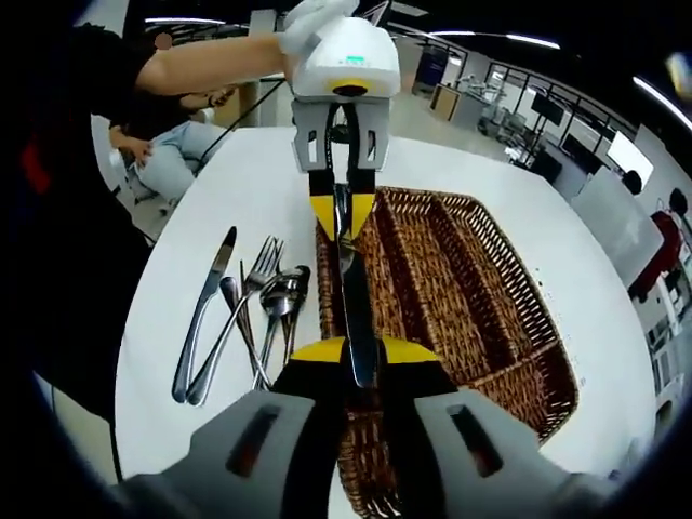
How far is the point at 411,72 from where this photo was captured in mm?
4503

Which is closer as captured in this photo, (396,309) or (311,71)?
(311,71)

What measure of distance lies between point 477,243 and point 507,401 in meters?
0.233

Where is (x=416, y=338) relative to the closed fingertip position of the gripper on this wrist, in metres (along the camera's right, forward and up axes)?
(0.042, 0.063, -0.033)

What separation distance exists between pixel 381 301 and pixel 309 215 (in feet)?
0.517

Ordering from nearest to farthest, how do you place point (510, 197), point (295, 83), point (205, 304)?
point (295, 83), point (205, 304), point (510, 197)

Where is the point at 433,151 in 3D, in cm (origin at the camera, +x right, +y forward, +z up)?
(20.0, 56.0, 24.1)

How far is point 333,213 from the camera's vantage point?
200 mm

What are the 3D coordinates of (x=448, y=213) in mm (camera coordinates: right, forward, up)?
(120, 288, 38)

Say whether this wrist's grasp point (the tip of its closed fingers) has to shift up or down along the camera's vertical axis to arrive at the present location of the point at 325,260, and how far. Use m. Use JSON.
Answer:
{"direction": "up", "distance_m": 0.039}

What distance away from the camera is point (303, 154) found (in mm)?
180

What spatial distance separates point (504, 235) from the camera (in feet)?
0.911

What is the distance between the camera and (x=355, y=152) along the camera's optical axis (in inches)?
7.49

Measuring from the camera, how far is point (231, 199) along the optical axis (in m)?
0.311

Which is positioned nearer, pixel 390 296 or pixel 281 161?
pixel 390 296

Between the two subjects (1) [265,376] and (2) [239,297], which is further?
(2) [239,297]

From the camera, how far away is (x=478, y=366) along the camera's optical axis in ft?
0.618

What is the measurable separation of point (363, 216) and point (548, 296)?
344 millimetres

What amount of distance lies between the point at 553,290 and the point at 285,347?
0.426 metres

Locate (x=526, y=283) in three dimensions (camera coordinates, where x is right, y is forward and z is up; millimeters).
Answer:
(214, 232, -54)

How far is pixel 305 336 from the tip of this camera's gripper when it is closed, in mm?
99

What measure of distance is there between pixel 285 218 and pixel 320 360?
0.244 metres

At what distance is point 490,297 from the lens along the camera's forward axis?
207 mm

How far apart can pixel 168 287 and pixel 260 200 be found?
185 mm

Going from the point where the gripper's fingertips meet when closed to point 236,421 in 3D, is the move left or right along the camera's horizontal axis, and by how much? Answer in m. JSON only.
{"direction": "left", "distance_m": 0.047}

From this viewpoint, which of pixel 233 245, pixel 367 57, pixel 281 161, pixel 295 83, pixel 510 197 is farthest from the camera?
pixel 510 197

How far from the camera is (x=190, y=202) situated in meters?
0.291
